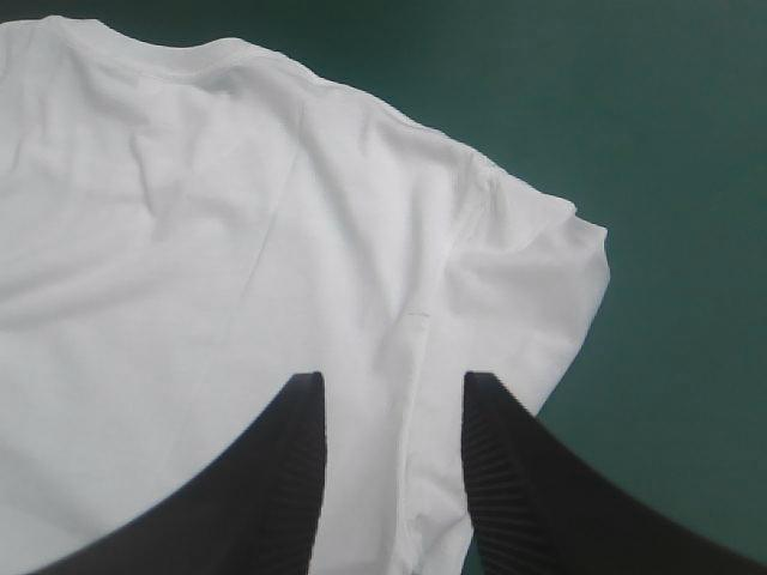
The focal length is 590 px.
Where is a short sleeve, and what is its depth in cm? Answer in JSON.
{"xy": [525, 278], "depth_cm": 33.5}
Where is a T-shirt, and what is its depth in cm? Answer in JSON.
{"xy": [228, 222], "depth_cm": 36.7}
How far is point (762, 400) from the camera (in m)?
0.311
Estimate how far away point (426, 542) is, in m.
0.283
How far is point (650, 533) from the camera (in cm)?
6.6
